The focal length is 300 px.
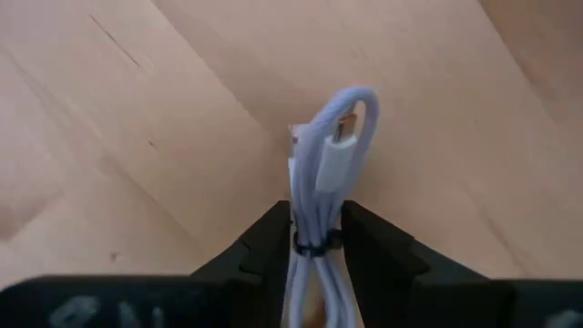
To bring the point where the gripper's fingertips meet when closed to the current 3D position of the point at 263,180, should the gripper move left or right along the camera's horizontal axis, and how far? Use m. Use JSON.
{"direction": "left", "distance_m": 0.021}

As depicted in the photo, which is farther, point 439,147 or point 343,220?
point 439,147

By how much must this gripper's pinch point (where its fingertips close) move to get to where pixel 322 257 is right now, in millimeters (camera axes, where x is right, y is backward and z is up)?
(1, -3, -16)

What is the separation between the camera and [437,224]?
127 mm

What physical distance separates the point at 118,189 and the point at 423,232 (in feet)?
0.40

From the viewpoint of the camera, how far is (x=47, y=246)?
0.11 metres

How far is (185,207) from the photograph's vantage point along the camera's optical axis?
11.1 cm

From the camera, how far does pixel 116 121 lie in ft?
0.34

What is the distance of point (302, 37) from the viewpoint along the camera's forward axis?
0.11 metres

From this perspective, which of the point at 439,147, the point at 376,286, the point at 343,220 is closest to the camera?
the point at 376,286

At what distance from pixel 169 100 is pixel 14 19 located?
5.4cm

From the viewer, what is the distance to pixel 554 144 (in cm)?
13.0

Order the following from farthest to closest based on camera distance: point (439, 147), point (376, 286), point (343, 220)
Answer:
point (439, 147) → point (343, 220) → point (376, 286)

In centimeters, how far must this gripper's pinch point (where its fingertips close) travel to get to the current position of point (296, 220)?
0.9

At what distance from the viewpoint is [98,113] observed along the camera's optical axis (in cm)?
10.3

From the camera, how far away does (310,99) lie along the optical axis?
0.11m

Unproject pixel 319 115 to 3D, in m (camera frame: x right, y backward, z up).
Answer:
(0.010, -0.103, 0.017)

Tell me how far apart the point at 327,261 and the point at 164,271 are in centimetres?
6.3

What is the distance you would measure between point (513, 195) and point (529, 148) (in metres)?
0.02

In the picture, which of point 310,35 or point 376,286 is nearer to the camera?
point 376,286

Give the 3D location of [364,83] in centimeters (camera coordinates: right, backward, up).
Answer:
(2.9, -11.5, 3.2)

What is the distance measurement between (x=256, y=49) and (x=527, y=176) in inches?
5.07

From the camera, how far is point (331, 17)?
0.11 m

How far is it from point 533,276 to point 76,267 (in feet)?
0.64

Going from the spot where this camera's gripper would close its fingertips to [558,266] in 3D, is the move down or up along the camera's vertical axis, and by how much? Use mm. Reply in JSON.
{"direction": "down", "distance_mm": 29}

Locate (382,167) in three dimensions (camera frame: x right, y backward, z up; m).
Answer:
(0.037, -0.120, -0.001)
